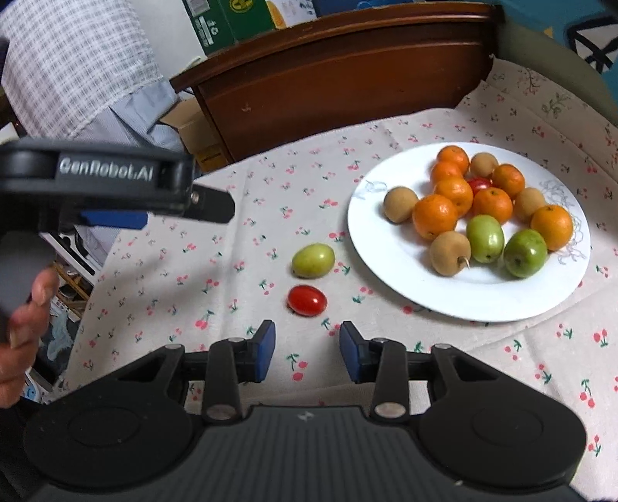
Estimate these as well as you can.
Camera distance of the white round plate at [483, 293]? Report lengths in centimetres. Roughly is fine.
Approximately 15 cm
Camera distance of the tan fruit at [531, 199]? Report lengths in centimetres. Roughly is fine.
Approximately 16 cm
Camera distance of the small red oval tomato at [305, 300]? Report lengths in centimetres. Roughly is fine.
Approximately 18 cm
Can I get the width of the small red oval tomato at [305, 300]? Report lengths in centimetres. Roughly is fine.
Approximately 3 cm
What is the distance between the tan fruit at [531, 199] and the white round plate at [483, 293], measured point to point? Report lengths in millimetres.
Approximately 91 mm
